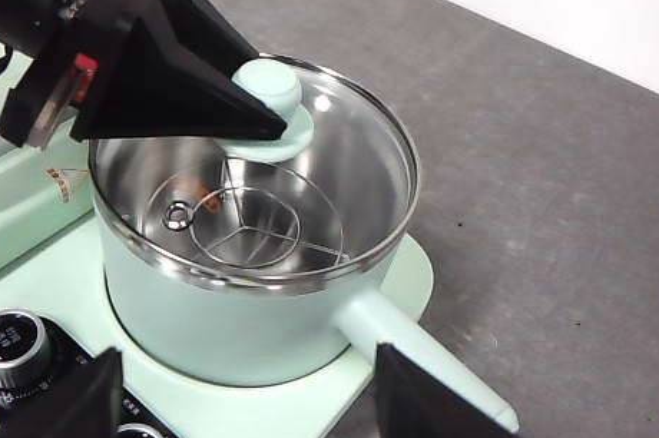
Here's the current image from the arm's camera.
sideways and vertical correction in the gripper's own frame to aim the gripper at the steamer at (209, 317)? It's 1.7 cm to the left and 7.0 cm down.
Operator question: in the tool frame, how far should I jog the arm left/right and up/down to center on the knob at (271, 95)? The alignment correction needed for the knob at (271, 95) in the end effector's frame is 0.9 cm to the right and 2.0 cm up.
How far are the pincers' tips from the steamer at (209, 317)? approx 15.6 cm
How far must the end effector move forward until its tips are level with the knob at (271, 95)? 16.6 cm more.
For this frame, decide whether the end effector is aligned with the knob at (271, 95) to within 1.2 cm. No.
